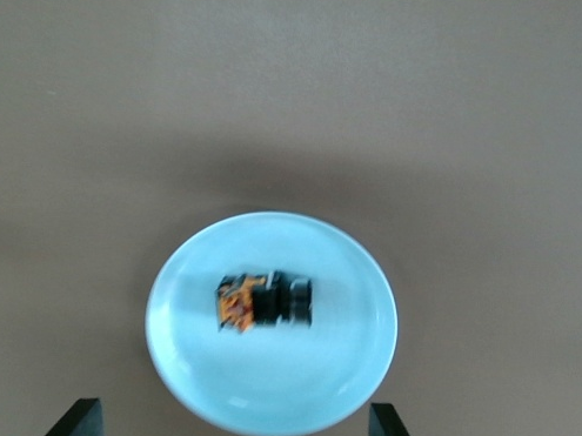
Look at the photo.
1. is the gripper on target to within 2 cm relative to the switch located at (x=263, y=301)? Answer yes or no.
yes
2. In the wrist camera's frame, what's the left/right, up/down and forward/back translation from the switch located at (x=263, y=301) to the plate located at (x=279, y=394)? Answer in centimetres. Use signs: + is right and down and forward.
[+1.2, +8.0, +4.9]
